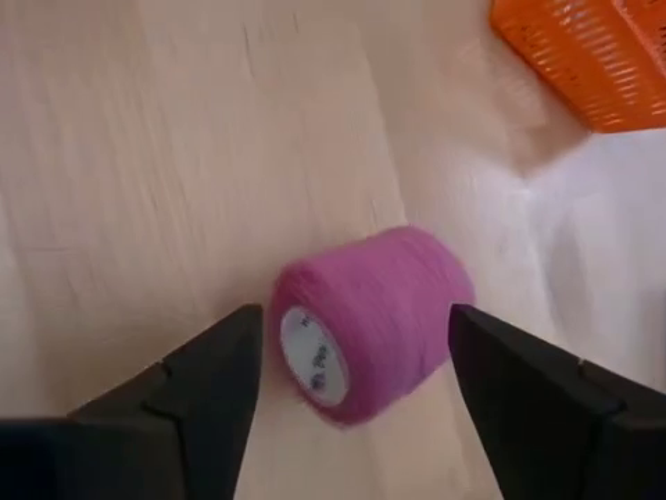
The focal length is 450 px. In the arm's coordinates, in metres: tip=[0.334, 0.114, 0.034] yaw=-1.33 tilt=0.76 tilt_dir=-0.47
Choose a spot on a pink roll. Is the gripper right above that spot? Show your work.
Pink roll: pixel (372, 322)
Going straight down, the gripper lands at: (349, 324)
Offset right in the picture ≈ 0.006 m
Offset up in the picture ≈ 0.001 m
Picture right, in the arm's axes = (cos(yaw), sin(yaw)) = (cos(-1.33), sin(-1.33)) = (0.238, -0.971)
Picture up, in the arm's axes = (-sin(yaw), cos(yaw)) = (0.971, 0.238)
Move = offset right × picture right + offset up × picture up = 0.006 × (0.238, -0.971) + 0.001 × (0.971, 0.238) = (0.002, -0.006) m
New position = tip + move = (0.334, 0.114) + (0.002, -0.006) = (0.336, 0.108) m
Distance to move = √(0.002² + (-0.006)²) = 0.006 m
Lined up (within 0.02 m)? 0.006 < 0.02, so yes
